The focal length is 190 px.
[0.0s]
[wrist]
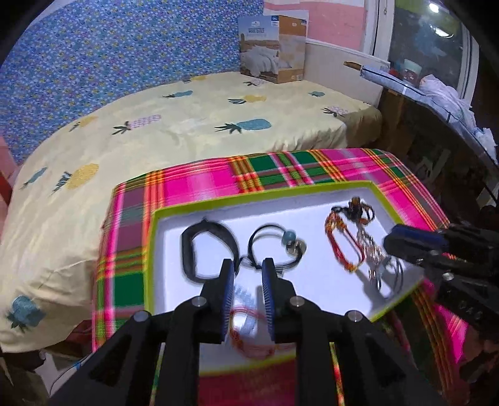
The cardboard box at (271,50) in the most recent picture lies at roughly 889 mm from the camera.
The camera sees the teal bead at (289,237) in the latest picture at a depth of 185 mm.
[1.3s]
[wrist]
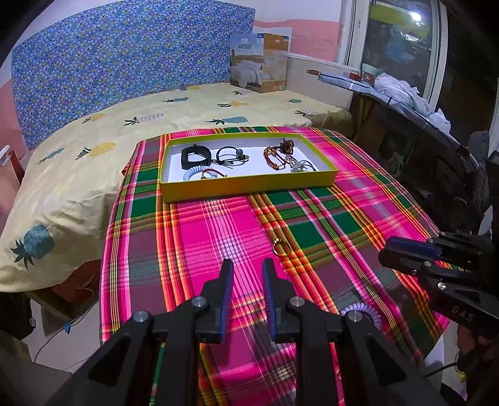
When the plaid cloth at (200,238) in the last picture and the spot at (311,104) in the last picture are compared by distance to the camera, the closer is the plaid cloth at (200,238) in the last picture.
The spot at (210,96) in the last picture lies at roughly 1078 mm from the camera.
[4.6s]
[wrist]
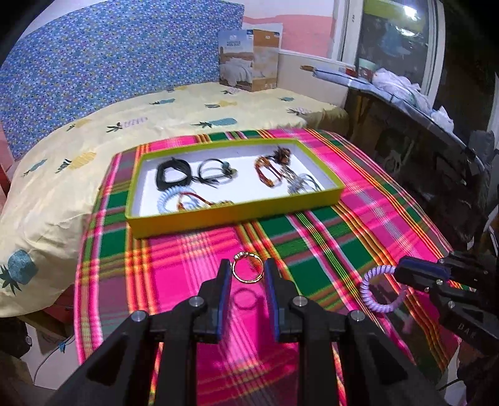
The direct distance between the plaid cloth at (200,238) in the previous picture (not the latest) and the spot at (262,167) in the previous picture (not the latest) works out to 177 mm.
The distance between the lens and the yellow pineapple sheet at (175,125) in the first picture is 551 mm.
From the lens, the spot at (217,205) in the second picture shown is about 258 mm away.
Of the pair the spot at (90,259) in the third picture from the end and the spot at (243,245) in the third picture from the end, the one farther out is the spot at (90,259) in the third picture from the end.
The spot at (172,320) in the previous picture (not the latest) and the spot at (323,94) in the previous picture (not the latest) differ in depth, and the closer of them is the spot at (172,320) in the previous picture (not the latest).
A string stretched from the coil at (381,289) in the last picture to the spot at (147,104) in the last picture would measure 1273 mm.
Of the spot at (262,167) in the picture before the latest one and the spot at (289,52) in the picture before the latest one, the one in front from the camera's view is the spot at (262,167) in the picture before the latest one.
